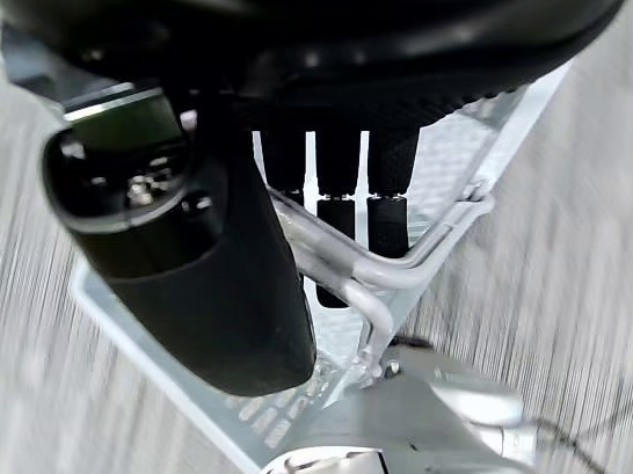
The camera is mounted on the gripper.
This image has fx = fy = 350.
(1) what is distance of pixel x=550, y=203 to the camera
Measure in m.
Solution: 0.576m.
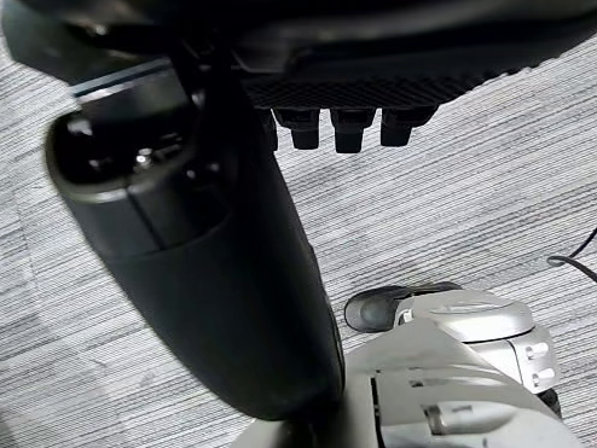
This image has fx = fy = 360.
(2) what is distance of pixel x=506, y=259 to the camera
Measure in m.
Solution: 0.565m.
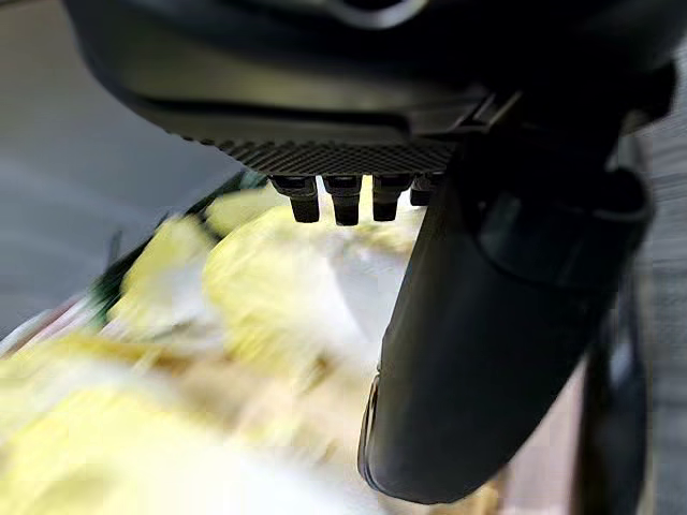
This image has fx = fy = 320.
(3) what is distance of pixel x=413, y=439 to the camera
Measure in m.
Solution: 0.076m.
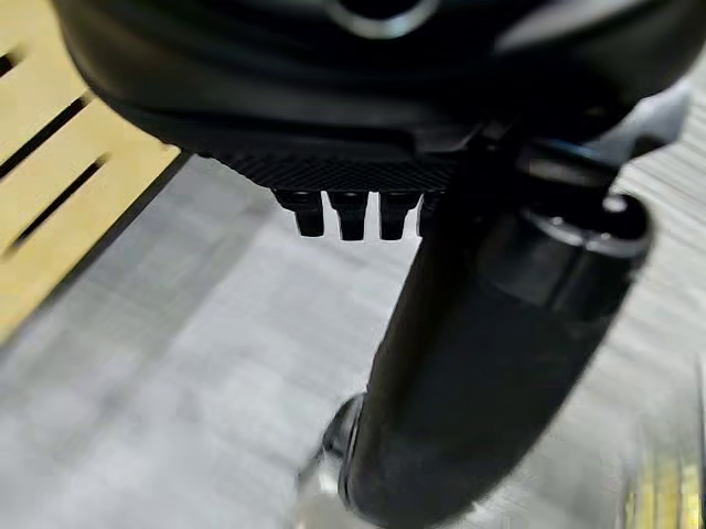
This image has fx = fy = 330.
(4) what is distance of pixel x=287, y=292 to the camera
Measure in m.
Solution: 0.693m.
